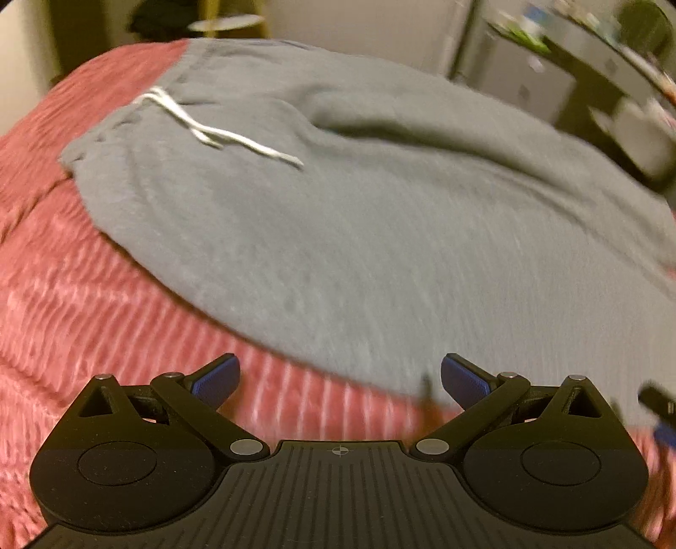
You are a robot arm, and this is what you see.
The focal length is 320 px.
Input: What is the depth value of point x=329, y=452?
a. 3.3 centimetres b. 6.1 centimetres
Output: b. 6.1 centimetres
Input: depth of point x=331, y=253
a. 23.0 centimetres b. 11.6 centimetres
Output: a. 23.0 centimetres
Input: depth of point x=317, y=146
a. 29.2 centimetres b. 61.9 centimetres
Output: a. 29.2 centimetres
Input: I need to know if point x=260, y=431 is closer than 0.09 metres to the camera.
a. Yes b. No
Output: b. No
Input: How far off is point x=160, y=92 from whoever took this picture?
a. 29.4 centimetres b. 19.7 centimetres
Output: a. 29.4 centimetres
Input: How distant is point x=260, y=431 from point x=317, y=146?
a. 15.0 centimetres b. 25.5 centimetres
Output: b. 25.5 centimetres
